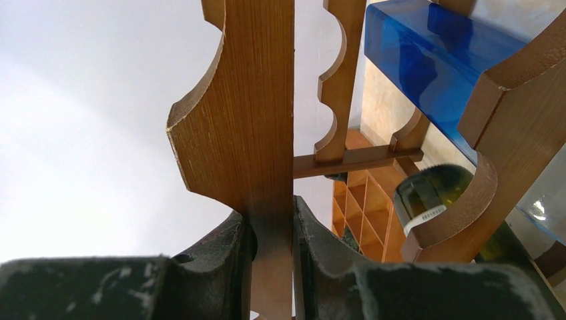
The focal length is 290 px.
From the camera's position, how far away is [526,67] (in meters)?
0.105

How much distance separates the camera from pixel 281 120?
0.095 metres

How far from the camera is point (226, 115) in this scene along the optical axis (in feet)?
0.296

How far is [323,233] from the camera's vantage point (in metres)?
0.095

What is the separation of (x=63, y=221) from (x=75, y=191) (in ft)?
0.291

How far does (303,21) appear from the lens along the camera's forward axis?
0.517 m

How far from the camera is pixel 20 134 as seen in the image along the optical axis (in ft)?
1.705

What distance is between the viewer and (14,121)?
19.96 inches

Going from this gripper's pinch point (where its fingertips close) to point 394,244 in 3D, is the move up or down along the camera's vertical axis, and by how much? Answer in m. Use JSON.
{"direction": "down", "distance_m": 0.105}

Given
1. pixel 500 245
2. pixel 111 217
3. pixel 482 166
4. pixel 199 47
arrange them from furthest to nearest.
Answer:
1. pixel 111 217
2. pixel 199 47
3. pixel 500 245
4. pixel 482 166

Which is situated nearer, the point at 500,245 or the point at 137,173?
the point at 500,245

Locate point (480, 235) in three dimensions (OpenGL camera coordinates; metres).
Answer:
(0.110, -0.041, -0.160)

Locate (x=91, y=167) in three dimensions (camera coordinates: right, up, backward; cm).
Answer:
(-38.7, -1.1, -57.8)

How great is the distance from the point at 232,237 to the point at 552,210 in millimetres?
178

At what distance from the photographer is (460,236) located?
0.158 metres

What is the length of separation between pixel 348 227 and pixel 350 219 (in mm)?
17

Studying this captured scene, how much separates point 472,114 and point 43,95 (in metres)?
0.630

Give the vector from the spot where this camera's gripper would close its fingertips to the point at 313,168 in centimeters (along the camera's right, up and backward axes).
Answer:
(4.1, 1.3, -20.8)

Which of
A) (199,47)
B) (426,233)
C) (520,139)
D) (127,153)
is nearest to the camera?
(520,139)

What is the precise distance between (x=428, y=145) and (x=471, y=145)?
0.276 meters

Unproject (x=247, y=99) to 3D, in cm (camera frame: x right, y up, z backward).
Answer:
(-1.1, 1.9, -8.8)

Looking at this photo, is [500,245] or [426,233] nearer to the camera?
[426,233]

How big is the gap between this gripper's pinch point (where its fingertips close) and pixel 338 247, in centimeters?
6.8

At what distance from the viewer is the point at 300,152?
64.6cm

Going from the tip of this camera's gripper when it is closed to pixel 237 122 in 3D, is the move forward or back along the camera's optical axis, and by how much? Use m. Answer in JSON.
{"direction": "back", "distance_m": 0.057}

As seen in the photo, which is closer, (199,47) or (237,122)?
(237,122)

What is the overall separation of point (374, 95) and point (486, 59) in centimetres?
32.9
